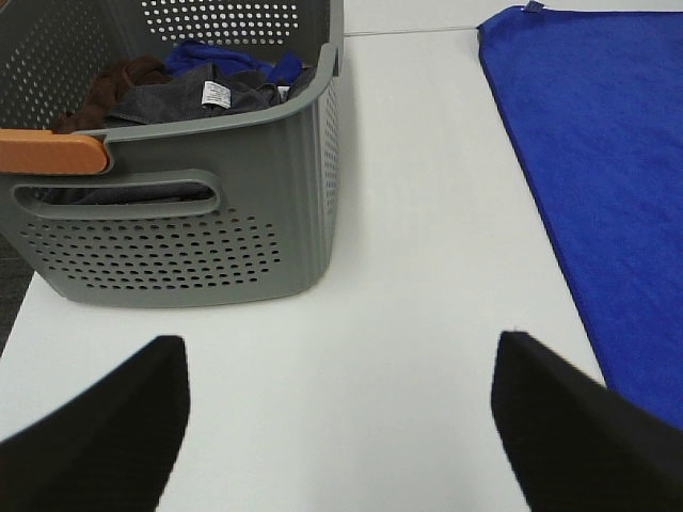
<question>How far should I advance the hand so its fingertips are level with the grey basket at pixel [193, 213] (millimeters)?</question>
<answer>It's 206 millimeters.</answer>
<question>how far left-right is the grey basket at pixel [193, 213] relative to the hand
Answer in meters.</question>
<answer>Probably 0.086 meters to the left.</answer>
